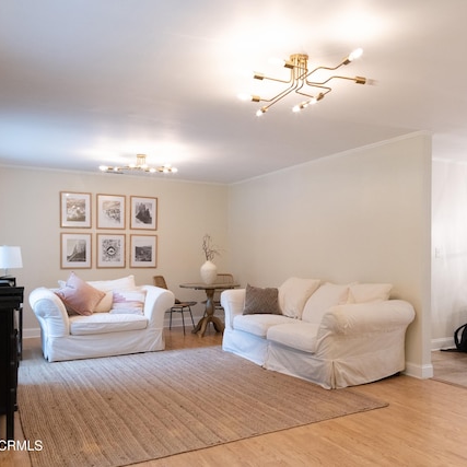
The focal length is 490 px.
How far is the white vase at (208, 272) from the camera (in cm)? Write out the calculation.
Endpoints: (208, 260), (208, 284)
True span ≈ 36.4 cm
Span in the image = 284 - 260 = 24 px
Distance = focal length · true span / span in the image = 490 · 36.4 / 24 = 743.2 cm
